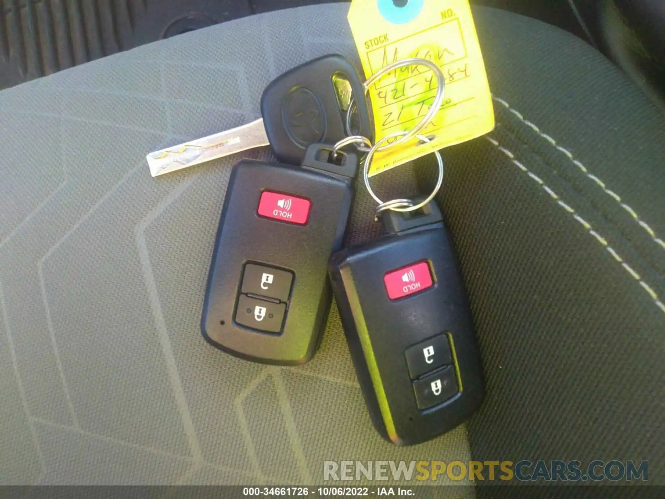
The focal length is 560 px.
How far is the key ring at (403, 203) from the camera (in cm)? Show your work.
Edge pixels: (403, 132), (403, 212)
True size: about 2.6 cm
Size in the image = 212 - 132 = 80 px
Depth = focal length * true size / size in the image = 560 * 2.6 / 80 = 18.2 cm
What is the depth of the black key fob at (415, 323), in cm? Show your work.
Edge pixels: (384, 212), (444, 433)
True size: about 7.1 cm
Size in the image = sqrt((444 - 384)^2 + (433 - 212)^2) = 229 px
Depth = focal length * true size / size in the image = 560 * 7.1 / 229 = 17.4 cm
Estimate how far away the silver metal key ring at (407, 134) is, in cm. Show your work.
Edge pixels: (435, 64), (356, 147)
True size: about 3.6 cm
Size in the image = sqrt((435 - 356)^2 + (147 - 64)^2) = 115 px
Depth = focal length * true size / size in the image = 560 * 3.6 / 115 = 17.5 cm
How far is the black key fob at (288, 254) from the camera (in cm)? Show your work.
Edge pixels: (314, 145), (266, 364)
True size: about 7.3 cm
Size in the image = sqrt((314 - 266)^2 + (364 - 145)^2) = 224 px
Depth = focal length * true size / size in the image = 560 * 7.3 / 224 = 18.2 cm
